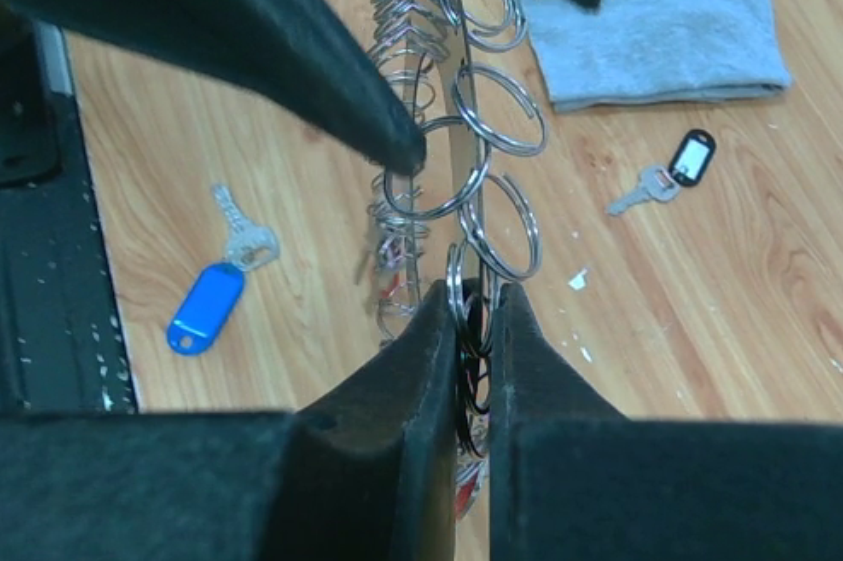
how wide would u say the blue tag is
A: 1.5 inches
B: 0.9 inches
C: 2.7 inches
B
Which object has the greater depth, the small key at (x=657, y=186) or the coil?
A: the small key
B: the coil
A
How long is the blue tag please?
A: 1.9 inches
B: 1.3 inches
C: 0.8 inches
A
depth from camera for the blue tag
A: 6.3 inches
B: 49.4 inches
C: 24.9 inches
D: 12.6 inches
D
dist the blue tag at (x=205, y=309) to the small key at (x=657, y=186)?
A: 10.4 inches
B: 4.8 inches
A
